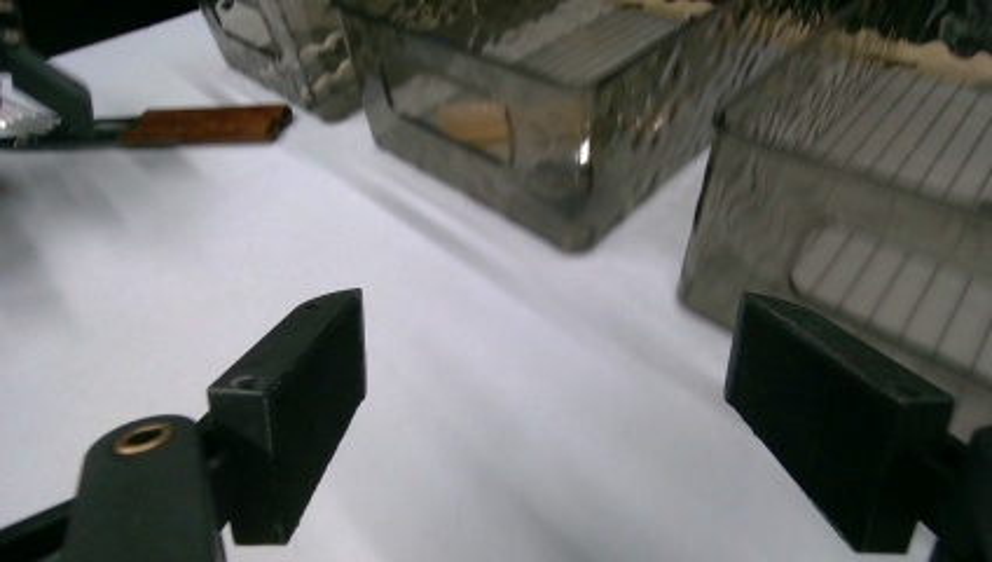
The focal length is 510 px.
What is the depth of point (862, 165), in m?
0.242
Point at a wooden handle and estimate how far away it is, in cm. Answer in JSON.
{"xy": [204, 122], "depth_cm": 30.7}
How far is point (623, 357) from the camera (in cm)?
18.1
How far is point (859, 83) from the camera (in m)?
0.272
